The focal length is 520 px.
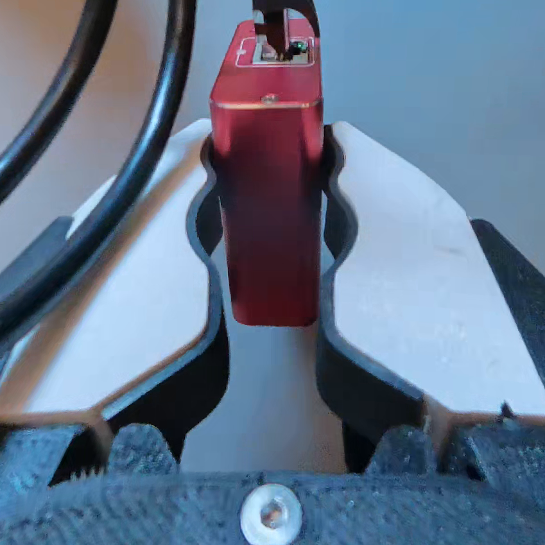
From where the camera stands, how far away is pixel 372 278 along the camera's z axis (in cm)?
8.3

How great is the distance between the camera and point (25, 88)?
0.576 feet

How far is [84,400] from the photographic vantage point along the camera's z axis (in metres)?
0.07

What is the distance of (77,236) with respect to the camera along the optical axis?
0.280ft

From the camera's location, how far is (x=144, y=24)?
0.608 feet

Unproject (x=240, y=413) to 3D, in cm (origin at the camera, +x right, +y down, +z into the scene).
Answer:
(-1.1, 4.6, 19.6)

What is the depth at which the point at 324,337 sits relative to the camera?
0.253ft

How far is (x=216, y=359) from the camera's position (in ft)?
0.26

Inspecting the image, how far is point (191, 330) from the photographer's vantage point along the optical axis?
0.08 meters

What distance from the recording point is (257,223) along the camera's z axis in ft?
0.38

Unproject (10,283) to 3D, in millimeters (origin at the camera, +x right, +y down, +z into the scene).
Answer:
(-41, 1, 83)
